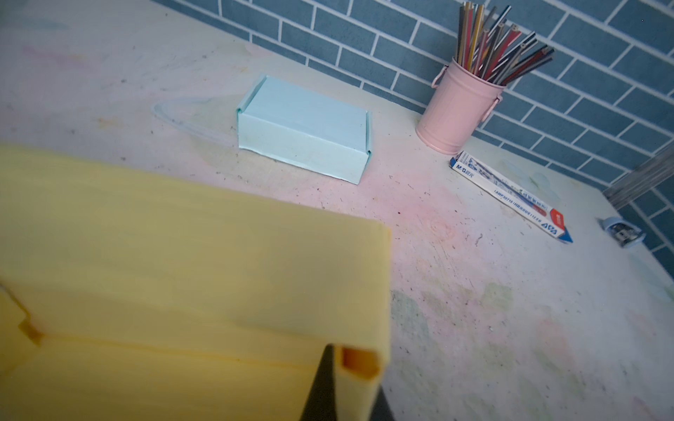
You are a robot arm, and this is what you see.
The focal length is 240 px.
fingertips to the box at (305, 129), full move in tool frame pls left: 3.9 centimeters / up: 5.2 centimeters / forward: 22.6 centimeters
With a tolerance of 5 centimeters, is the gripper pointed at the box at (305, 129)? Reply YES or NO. NO
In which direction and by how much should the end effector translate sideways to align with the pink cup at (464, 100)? right: 19.1 centimeters
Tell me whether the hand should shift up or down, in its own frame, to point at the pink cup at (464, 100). up
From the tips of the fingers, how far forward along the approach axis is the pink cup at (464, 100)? 34.0 centimeters
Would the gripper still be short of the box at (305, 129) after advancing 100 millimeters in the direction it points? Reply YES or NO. YES
